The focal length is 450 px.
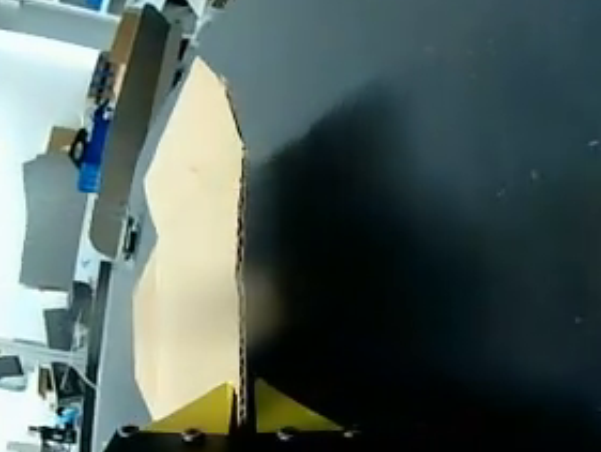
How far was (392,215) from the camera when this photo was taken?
6.23 inches

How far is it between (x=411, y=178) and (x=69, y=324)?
1501 mm

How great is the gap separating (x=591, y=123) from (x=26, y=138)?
3.753 meters

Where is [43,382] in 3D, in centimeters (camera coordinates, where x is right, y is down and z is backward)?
(-138.8, 87.0, -208.1)

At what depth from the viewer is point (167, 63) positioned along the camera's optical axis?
222.9 centimetres

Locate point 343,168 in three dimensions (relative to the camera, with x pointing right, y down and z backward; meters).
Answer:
(0.019, -0.025, -0.192)

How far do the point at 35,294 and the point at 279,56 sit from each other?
329.8cm

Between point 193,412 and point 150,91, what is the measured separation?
2.236 metres

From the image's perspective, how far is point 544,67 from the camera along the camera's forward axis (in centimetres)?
10.8

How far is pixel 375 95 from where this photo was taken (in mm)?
180

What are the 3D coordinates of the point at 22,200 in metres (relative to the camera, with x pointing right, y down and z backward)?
(-2.107, -0.201, -2.969)

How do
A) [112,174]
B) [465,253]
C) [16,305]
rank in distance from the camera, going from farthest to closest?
[16,305] → [112,174] → [465,253]

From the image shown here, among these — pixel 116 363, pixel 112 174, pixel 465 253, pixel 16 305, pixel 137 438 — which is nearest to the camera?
pixel 137 438

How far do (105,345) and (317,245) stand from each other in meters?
0.721

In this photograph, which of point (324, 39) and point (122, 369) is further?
point (122, 369)

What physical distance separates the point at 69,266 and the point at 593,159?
3.235 metres

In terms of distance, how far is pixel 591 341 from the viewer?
0.277 ft

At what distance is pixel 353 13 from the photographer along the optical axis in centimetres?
20.6

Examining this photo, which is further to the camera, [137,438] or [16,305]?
[16,305]

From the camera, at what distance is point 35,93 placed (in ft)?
10.177

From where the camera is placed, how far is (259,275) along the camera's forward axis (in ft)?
0.797

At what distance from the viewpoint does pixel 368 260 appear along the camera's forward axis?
16.5 cm

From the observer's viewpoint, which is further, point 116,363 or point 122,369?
point 116,363
